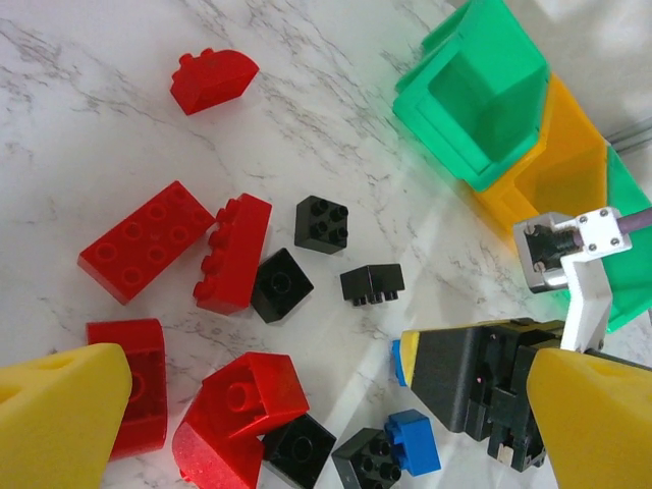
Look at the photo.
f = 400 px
1. How far is the spot at pixel [41, 26] from where the picture was taken (millimetres)?
around 220 mm
2. dist the spot at pixel [631, 371] to the spot at pixel [48, 383] (millimetres)?
around 113 mm
3. Tell me how much more distant the spot at pixel [585, 118] is than the spot at pixel [74, 393]. I need it in millimetres.
around 380 mm
4. Can you estimate how far the spot at pixel [74, 393] is from the spot at pixel [279, 222] (millimetres)?
around 205 mm
